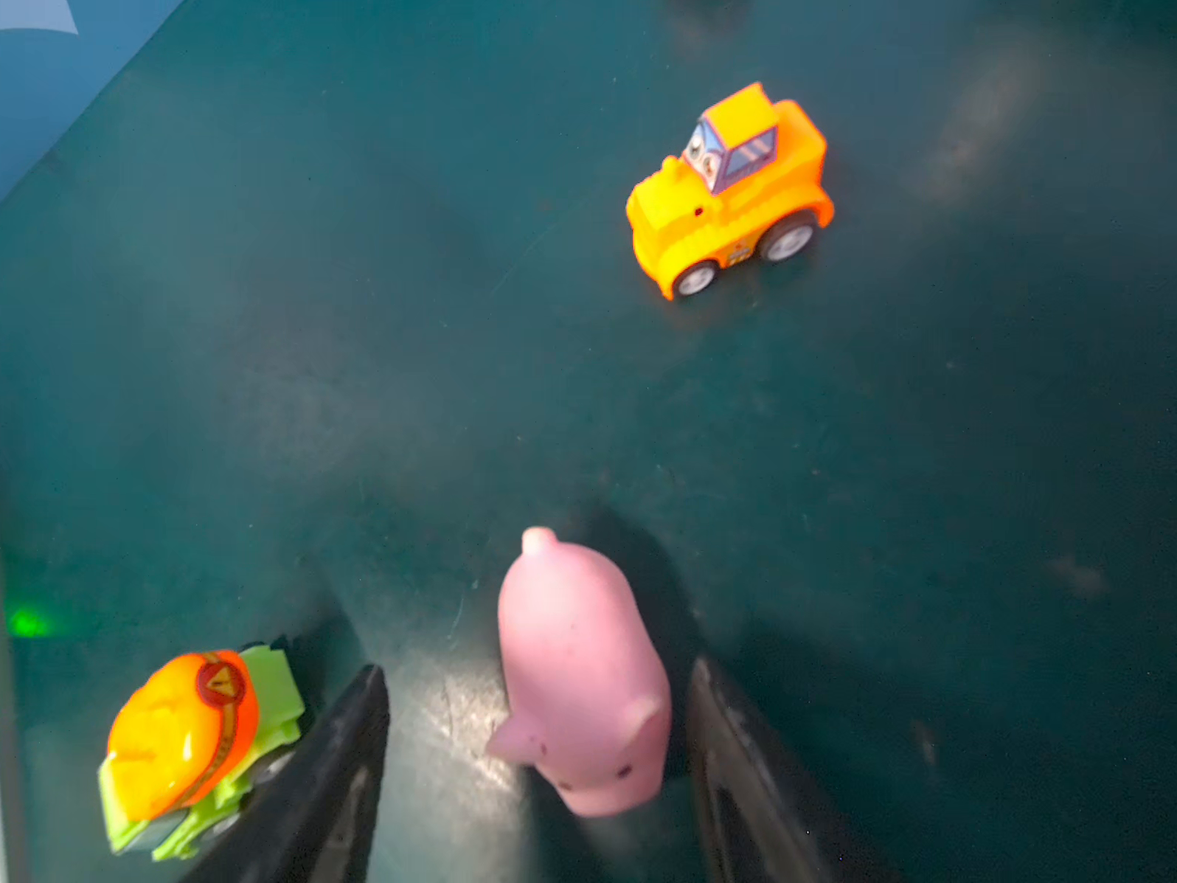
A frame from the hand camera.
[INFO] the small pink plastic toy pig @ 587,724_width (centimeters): 3.1
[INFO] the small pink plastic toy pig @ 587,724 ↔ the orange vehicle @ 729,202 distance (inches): 4.2
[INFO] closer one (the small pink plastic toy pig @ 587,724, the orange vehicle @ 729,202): small pink plastic toy pig
